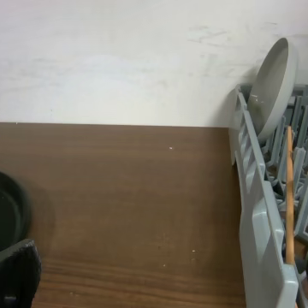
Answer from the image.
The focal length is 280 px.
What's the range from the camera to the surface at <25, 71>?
61.6 centimeters.
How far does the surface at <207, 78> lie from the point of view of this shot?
55.7 centimeters.
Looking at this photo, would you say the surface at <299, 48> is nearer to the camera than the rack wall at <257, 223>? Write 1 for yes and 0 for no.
0
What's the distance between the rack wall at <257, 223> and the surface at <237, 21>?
40.4 centimeters.
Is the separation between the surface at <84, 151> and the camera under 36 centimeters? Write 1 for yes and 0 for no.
0
